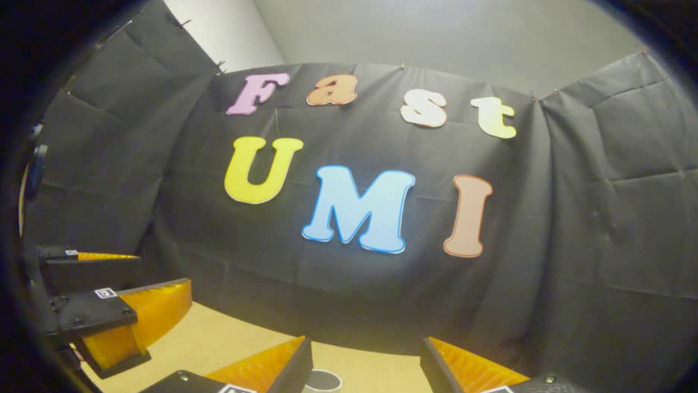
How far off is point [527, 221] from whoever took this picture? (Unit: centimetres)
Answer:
65.5 centimetres.
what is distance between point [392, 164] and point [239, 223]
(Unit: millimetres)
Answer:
606 millimetres.
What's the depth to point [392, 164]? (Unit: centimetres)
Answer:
83.0 centimetres.
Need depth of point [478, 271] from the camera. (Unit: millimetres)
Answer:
660 millimetres.
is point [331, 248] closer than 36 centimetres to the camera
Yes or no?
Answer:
No.
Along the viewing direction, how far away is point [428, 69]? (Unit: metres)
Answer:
1.050 metres.
